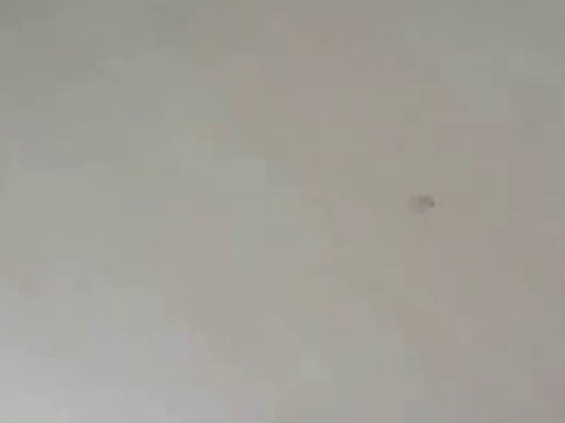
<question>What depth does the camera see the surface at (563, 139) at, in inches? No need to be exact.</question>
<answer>about 16 inches</answer>
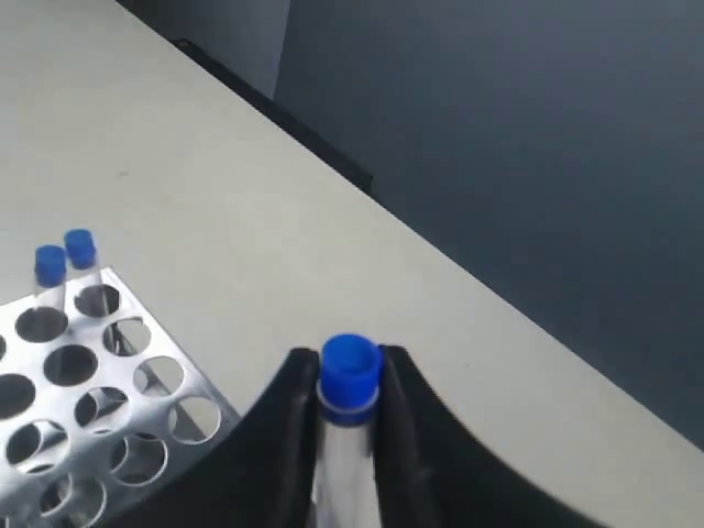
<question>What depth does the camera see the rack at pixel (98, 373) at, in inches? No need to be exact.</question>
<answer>about 10 inches</answer>
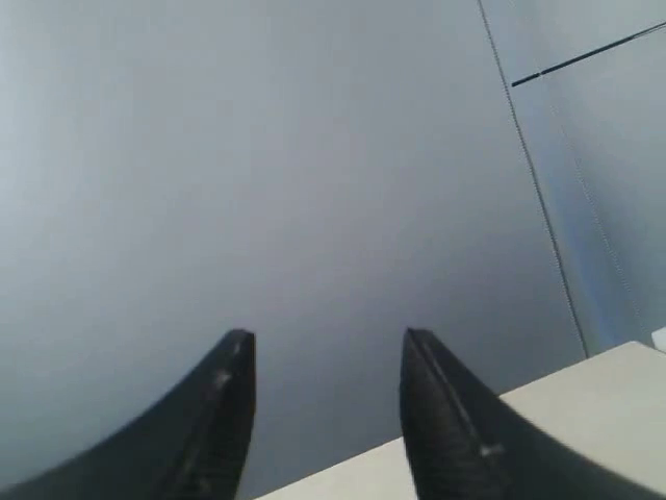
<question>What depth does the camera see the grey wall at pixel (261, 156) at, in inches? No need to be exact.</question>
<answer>about 29 inches</answer>
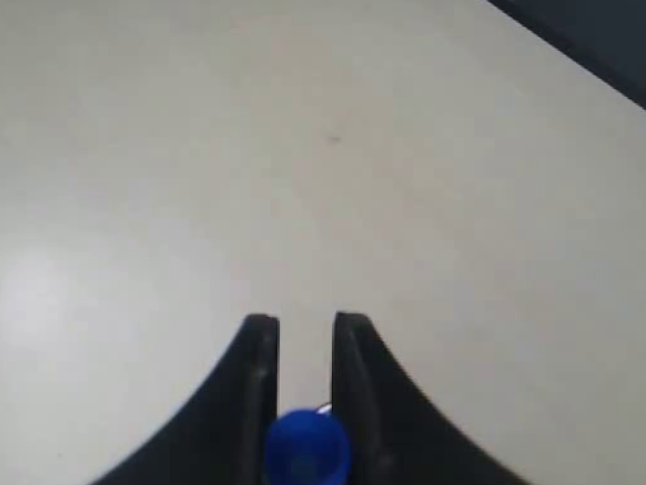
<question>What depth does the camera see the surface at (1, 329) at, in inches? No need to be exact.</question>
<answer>about 11 inches</answer>
